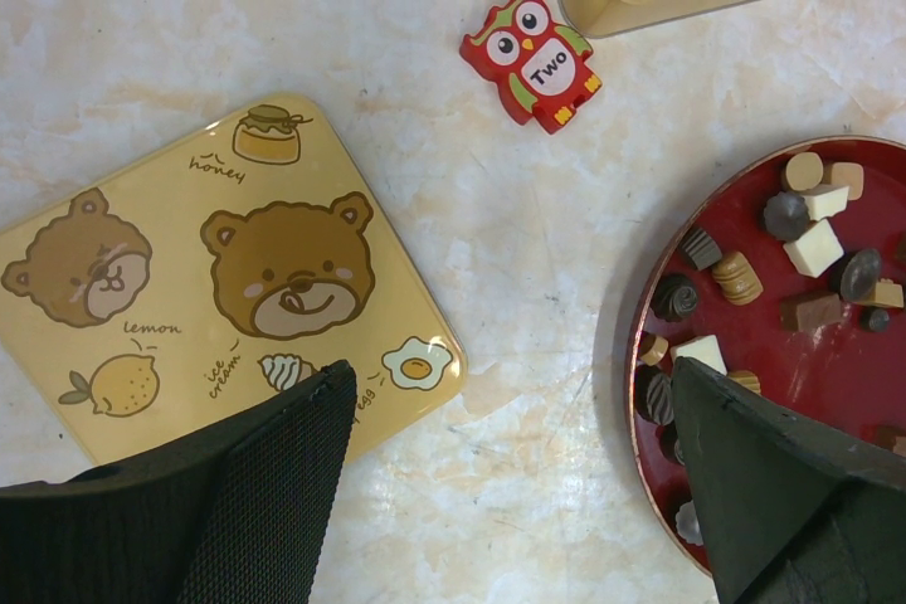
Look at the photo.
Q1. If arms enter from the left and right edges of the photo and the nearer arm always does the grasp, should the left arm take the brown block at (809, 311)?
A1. no

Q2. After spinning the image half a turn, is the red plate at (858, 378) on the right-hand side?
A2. no

